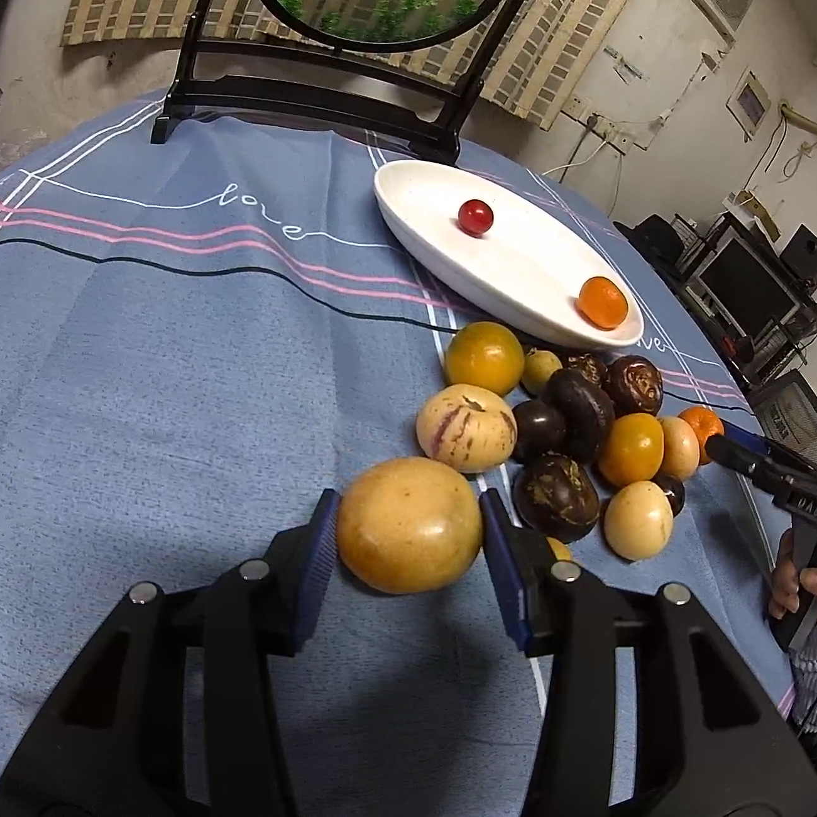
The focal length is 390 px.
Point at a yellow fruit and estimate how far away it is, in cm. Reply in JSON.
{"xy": [483, 352], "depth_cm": 17.2}
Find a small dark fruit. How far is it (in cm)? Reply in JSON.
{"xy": [557, 500], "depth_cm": 14.5}
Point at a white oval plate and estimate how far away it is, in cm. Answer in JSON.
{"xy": [525, 271], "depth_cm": 30.9}
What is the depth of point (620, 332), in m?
0.281
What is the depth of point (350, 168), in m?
0.328
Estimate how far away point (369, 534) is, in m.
0.099
